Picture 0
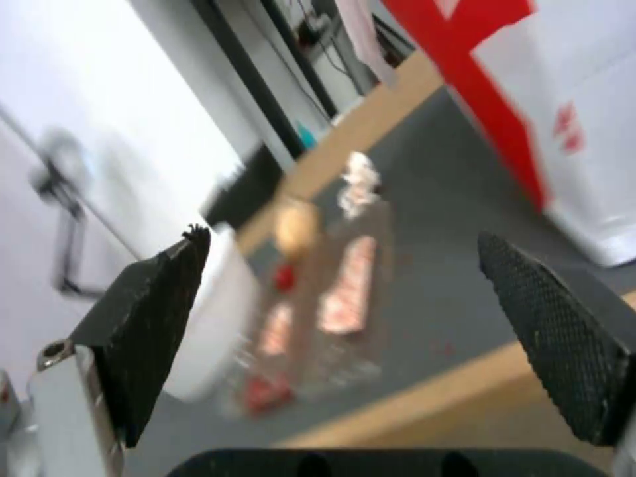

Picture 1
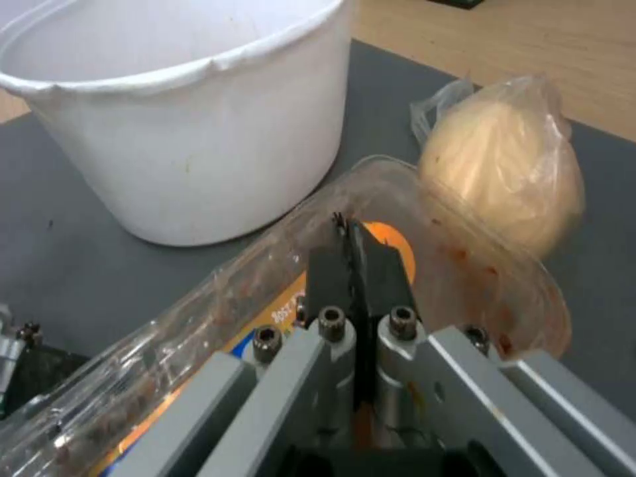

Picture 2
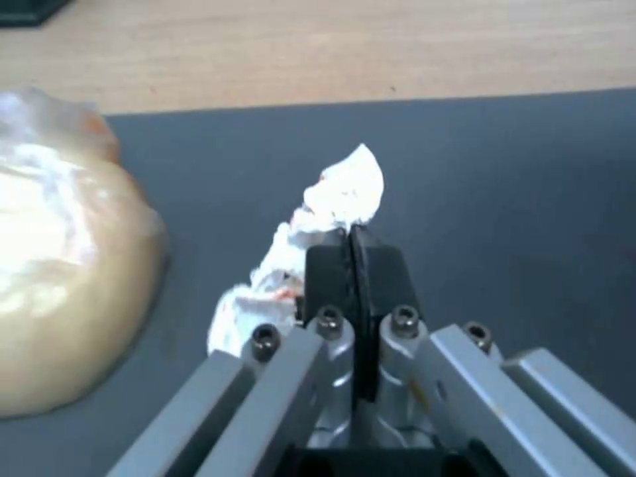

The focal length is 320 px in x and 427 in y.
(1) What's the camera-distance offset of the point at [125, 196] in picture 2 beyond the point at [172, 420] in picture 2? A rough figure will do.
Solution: 2 in
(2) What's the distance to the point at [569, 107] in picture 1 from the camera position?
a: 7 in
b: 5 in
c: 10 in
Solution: c
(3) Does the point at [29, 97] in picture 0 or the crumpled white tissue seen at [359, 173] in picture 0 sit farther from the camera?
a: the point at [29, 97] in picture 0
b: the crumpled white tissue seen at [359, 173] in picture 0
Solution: a
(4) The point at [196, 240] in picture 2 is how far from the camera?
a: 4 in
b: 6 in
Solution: b
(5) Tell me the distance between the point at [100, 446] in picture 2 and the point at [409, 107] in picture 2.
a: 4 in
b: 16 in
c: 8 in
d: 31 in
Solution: c
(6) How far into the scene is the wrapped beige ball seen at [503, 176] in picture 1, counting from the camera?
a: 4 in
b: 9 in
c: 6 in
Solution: c
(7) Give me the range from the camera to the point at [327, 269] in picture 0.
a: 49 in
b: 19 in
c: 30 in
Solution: b
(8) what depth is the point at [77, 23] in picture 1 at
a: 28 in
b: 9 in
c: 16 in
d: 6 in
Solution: b
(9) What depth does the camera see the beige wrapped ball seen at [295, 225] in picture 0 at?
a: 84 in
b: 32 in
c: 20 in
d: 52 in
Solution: c
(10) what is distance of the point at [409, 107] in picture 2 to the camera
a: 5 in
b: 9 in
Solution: b
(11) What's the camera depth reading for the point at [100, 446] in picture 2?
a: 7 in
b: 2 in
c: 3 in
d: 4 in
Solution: d
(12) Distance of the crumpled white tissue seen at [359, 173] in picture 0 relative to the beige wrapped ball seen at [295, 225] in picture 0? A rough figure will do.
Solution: 5 in
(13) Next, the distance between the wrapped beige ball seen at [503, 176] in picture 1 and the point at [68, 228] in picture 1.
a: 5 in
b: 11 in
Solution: b
